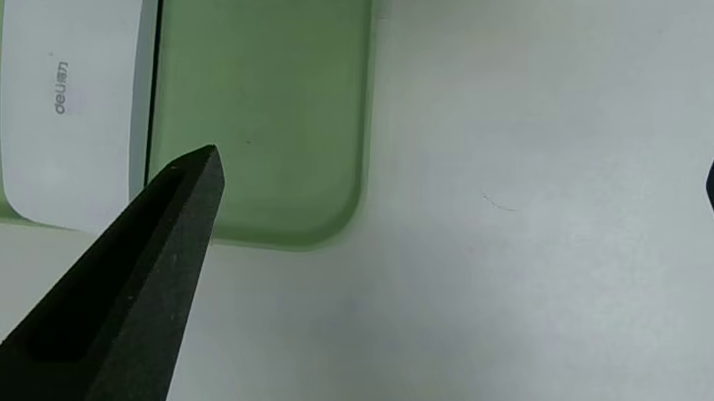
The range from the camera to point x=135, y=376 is 9.0 cm.
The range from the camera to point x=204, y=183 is 12.1 cm.
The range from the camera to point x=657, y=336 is 29.8 cm.
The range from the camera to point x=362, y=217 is 30.9 cm.
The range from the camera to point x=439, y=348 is 31.5 cm.
